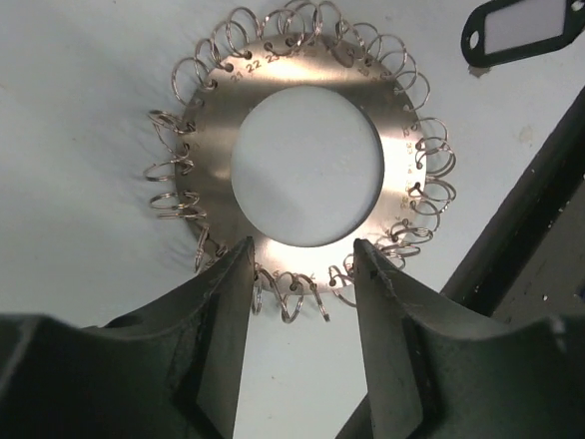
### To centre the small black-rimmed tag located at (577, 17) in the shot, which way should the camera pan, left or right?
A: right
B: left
A

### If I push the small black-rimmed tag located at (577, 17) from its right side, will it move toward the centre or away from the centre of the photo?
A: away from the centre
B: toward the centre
B

